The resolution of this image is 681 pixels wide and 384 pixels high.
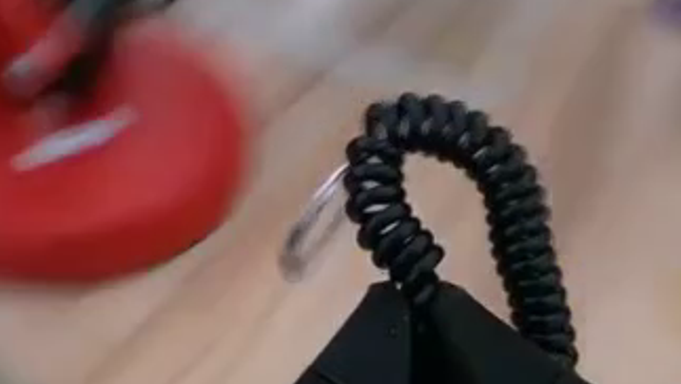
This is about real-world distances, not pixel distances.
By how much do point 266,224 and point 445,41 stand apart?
0.598ft

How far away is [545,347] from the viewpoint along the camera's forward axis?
0.107 m

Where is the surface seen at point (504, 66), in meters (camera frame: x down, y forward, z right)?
(-0.071, 0.383, 0.093)

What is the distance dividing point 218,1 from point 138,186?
0.192 m

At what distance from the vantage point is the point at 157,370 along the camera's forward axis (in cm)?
22.1

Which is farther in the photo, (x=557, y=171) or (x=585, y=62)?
(x=585, y=62)

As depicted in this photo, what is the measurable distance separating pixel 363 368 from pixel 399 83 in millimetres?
293

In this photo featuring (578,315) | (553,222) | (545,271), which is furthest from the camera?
(553,222)

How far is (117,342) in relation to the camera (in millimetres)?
227

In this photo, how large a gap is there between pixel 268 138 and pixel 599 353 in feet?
0.547

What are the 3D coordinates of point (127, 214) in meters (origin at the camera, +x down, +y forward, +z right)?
(0.008, 0.237, -0.073)

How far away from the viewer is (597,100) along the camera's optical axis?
14.43 inches

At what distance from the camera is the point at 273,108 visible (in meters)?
0.332

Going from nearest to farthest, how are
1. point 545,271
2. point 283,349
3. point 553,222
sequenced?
point 545,271
point 283,349
point 553,222

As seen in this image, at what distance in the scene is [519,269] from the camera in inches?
4.33

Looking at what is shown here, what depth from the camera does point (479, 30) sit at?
0.409 m

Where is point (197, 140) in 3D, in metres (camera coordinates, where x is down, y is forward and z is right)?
(-0.020, 0.268, -0.056)

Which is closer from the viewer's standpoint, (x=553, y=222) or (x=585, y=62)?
(x=553, y=222)

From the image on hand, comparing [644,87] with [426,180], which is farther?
[644,87]

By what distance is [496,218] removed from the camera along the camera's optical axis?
0.367 feet

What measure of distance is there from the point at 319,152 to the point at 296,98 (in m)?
0.044

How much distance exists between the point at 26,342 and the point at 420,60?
0.802ft

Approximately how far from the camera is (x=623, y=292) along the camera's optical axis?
265 mm
